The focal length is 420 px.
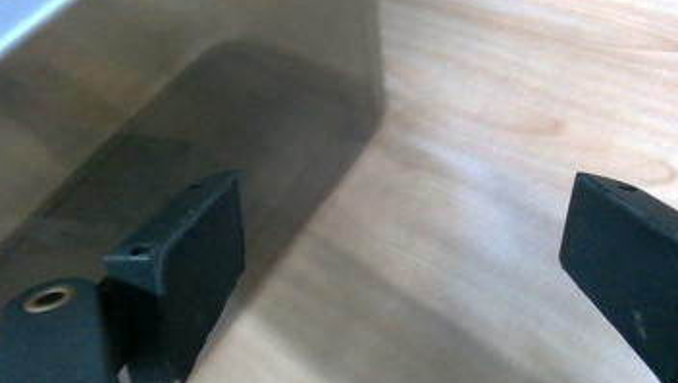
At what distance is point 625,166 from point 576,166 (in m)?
0.016

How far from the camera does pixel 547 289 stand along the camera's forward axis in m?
0.135

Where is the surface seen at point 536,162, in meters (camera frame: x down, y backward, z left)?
(-0.011, -0.158, -0.077)

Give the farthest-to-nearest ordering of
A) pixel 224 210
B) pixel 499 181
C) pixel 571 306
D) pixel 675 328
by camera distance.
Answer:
pixel 499 181 → pixel 571 306 → pixel 224 210 → pixel 675 328

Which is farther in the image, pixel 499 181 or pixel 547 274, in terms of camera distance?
pixel 499 181

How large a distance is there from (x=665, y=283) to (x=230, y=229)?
3.14 inches

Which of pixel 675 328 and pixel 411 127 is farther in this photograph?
pixel 411 127

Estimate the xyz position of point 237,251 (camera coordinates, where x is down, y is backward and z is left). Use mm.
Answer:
(13, -93, 22)

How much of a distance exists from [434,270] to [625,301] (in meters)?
0.075

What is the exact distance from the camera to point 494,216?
0.152 metres

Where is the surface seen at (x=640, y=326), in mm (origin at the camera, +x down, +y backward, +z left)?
(24, -72, -53)

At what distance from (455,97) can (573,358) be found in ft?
0.366

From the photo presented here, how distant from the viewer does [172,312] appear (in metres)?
0.068

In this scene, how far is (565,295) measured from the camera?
13.3cm

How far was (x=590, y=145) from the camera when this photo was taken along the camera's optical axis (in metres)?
0.156

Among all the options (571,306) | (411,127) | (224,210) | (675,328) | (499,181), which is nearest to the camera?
(675,328)

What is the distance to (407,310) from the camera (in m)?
0.143

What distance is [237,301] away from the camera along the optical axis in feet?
0.525

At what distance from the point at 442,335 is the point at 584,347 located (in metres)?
0.043

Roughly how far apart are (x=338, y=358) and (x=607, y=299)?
0.087 metres

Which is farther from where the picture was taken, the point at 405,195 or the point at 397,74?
the point at 397,74

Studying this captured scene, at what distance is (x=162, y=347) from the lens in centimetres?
6.6

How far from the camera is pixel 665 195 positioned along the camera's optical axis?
0.457ft
